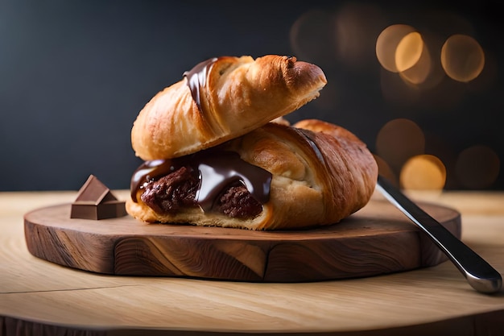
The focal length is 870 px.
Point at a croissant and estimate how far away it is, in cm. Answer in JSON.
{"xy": [259, 180], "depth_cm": 43.7}
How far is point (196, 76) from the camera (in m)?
0.455
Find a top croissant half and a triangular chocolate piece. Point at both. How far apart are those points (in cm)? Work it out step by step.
Top croissant half: pixel (223, 103), depth ≈ 43.9 cm
Triangular chocolate piece: pixel (97, 202), depth ≈ 46.9 cm
Offset in the image plane ≈ 8.6 cm
Depth offset = 46.9 − 43.9 = 3.0 cm
Total distance = √(offset in the image plane² + depth offset²) = √(8.6² + 3.0²) = 9.1 cm
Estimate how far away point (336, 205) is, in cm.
44.3
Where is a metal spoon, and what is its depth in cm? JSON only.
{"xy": [446, 242], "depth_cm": 39.6}
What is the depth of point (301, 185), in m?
0.442
